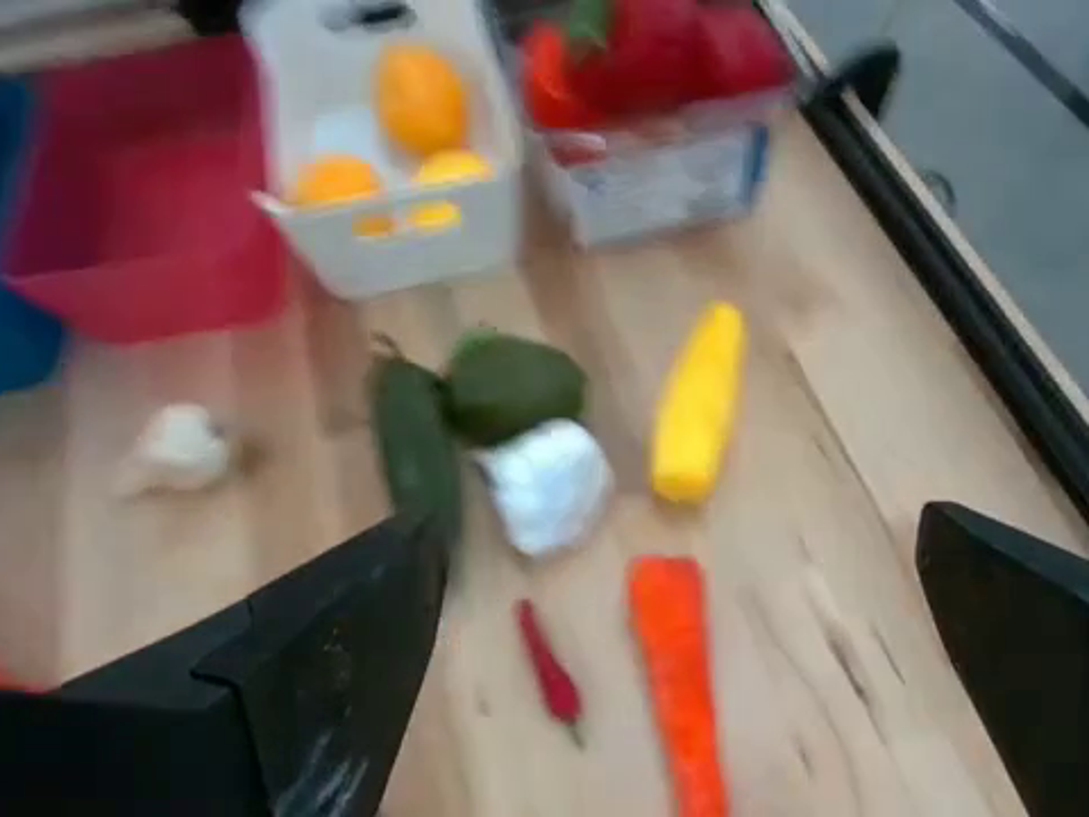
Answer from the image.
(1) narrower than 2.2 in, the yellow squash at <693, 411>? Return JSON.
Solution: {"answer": true}
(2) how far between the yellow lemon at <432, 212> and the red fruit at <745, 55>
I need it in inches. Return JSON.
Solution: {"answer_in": 7}
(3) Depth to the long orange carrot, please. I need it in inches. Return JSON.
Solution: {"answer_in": 13}
